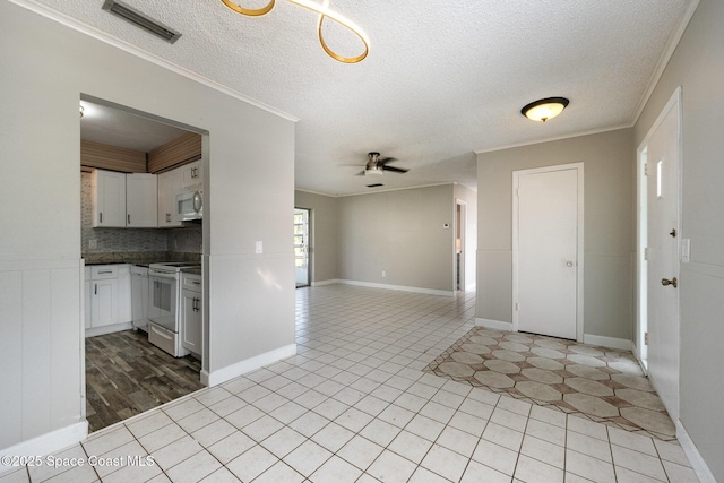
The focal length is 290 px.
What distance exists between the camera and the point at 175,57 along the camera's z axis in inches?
84.7

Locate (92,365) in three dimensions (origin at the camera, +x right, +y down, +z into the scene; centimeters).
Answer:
(-266, 123, 288)

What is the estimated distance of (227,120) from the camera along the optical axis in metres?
2.64

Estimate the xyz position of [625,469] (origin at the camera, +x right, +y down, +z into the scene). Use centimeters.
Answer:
(143, 124, 158)

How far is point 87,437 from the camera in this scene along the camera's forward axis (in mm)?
1836

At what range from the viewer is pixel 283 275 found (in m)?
3.13

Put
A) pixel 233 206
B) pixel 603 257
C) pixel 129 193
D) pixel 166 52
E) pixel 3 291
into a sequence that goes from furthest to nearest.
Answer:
pixel 129 193
pixel 603 257
pixel 233 206
pixel 166 52
pixel 3 291

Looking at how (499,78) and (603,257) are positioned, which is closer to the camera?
(499,78)

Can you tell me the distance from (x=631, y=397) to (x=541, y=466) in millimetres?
1370

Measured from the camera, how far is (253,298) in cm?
284

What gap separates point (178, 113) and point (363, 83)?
59.7 inches

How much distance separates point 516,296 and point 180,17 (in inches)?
175

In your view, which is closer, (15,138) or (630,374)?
(15,138)

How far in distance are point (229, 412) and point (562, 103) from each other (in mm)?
3839

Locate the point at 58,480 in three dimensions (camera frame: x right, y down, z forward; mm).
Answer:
(-1568, 1232, 1509)

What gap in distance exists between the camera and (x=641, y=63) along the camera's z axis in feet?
7.27

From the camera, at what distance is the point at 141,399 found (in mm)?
2303

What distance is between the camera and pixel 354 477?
1521 mm

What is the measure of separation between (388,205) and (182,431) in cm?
630

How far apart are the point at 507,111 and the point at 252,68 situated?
2.47 m

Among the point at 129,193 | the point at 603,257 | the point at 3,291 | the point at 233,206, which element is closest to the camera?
the point at 3,291

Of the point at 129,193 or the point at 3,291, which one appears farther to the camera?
the point at 129,193

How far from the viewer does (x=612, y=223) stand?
3.45 metres
